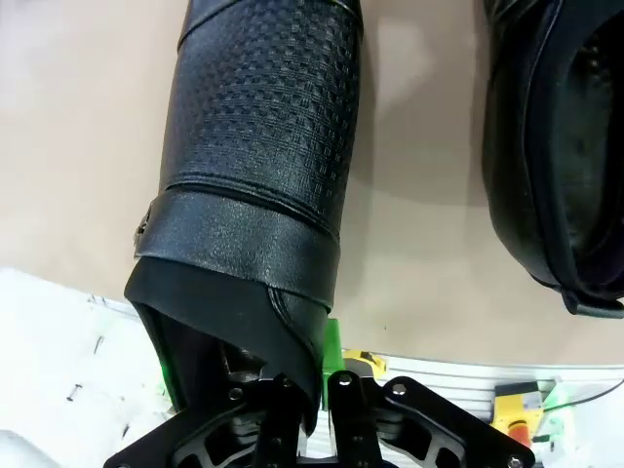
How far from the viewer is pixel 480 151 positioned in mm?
170

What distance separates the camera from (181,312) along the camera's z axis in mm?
90

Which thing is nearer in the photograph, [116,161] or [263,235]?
[263,235]

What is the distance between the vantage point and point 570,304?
9.9 cm

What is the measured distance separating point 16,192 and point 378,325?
0.379 meters

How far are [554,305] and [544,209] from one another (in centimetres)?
15.6

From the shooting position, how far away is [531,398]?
16.27 inches

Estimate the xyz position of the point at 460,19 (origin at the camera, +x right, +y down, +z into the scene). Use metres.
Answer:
(0.071, -0.106, 0.136)

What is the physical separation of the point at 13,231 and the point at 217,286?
0.401 metres

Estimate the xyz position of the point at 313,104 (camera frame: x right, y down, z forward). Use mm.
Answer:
(0, -44, 110)

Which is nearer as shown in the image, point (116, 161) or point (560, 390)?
point (116, 161)

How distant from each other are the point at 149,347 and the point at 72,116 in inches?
17.14

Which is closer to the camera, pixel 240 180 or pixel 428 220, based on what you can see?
pixel 240 180

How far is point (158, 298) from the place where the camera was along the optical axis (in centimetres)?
9.2

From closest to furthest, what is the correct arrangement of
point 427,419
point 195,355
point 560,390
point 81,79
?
point 427,419 < point 195,355 < point 81,79 < point 560,390

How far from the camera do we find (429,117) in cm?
16.7

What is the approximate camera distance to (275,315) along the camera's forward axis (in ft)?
0.310

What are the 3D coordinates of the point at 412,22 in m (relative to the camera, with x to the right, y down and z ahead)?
(0.048, -0.104, 0.143)

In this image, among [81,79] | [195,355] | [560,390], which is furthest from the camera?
[560,390]

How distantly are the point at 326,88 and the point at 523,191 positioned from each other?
0.249 feet

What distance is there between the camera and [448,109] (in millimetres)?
162

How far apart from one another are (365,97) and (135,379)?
0.536m

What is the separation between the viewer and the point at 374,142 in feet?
0.597
